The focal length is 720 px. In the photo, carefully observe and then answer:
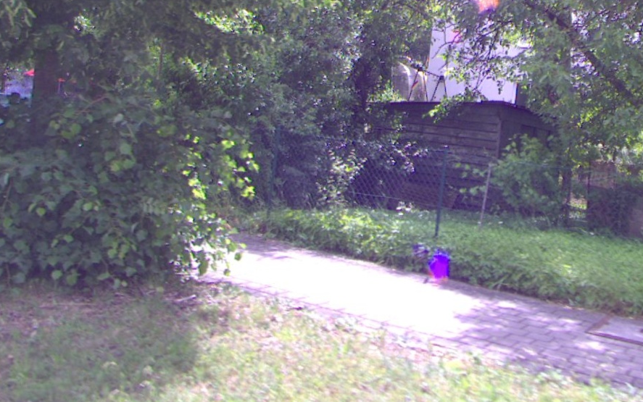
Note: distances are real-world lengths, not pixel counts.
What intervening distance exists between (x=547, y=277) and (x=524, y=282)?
0.24m

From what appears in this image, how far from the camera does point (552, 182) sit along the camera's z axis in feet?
33.1

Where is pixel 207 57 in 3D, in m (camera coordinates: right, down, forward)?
(-0.88, -1.10, 5.78)

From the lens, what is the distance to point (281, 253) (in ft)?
25.7

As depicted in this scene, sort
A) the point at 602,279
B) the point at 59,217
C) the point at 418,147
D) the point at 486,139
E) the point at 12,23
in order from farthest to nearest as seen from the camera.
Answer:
the point at 418,147, the point at 486,139, the point at 602,279, the point at 59,217, the point at 12,23

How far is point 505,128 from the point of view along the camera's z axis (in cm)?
1457

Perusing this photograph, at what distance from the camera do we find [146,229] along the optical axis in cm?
601

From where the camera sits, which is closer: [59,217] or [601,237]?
[59,217]

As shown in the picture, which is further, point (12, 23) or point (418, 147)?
point (418, 147)

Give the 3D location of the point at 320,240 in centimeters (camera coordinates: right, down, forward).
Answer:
(1, 43, 840)

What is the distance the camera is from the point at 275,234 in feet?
29.0

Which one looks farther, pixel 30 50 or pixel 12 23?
pixel 30 50

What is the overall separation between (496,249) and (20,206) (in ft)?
14.2

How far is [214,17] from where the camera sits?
7.38 m

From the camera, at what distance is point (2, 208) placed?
510 cm

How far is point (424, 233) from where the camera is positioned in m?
8.98

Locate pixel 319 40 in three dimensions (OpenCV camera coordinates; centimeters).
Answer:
(-2, -247, 1139)

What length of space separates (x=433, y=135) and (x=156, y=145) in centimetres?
1033

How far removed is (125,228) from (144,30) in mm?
1589

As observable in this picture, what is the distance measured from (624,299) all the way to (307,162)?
605 cm

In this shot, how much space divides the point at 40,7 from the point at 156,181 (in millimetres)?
1449

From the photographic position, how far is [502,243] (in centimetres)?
816

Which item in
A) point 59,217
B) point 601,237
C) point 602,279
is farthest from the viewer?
point 601,237
